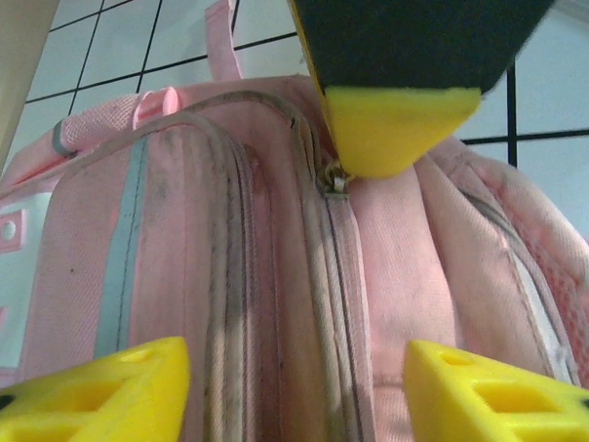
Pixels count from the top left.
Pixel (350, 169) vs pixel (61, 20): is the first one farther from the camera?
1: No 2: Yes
1: No
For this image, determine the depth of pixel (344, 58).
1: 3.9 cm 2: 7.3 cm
2: 7.3 cm
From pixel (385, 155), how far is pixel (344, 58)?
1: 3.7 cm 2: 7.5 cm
1: 3.7 cm
